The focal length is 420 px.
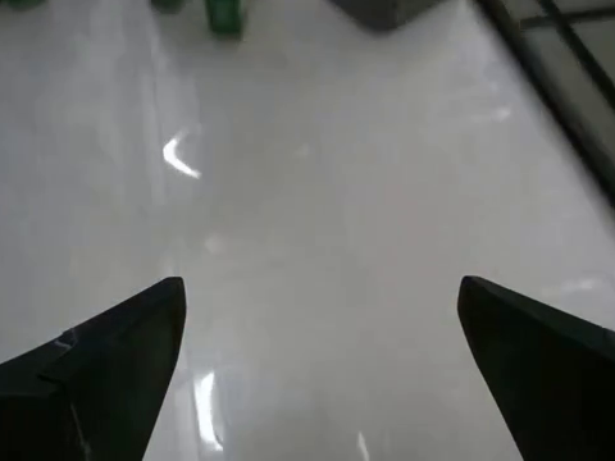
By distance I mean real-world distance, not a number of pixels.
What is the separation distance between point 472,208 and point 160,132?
0.338 m

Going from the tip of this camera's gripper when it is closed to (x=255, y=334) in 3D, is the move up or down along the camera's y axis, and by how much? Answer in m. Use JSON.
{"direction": "down", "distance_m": 0.073}

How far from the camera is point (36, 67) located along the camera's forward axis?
481 millimetres

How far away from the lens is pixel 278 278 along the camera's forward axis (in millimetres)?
388

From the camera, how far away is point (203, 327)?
36.5 centimetres

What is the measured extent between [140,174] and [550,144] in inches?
17.57

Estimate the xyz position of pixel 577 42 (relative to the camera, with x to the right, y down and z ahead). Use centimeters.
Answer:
(110.1, -76.8, 172.6)

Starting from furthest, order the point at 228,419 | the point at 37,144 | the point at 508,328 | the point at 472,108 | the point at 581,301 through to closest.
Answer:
the point at 472,108 → the point at 37,144 → the point at 581,301 → the point at 228,419 → the point at 508,328

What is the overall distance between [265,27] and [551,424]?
0.543 meters

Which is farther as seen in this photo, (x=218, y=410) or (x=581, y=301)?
(x=581, y=301)

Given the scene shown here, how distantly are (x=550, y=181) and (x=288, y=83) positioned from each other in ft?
1.003

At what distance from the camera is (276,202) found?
42.1 centimetres

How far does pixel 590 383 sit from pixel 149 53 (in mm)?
547

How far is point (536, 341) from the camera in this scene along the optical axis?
8.1 centimetres

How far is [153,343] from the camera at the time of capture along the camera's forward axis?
82 millimetres

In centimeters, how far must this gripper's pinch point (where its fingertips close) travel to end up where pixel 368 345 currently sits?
27.3

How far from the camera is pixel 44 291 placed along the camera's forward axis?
371 mm

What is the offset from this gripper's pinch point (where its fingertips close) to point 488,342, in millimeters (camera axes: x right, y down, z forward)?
(35, 8, -13)

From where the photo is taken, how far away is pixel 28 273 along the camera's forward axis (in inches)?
14.83

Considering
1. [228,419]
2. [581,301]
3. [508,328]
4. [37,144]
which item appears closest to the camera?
[508,328]

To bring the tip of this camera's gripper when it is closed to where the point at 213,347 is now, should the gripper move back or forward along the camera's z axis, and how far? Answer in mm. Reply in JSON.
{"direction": "forward", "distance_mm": 249}

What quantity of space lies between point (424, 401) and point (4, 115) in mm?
523

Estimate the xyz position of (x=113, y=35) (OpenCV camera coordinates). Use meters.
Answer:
(-0.244, -0.245, 0.509)

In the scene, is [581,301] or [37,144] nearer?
[581,301]

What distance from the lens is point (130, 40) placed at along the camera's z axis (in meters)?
0.506

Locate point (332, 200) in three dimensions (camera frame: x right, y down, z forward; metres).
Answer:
(0.025, -0.031, 0.425)

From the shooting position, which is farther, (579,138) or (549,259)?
(579,138)
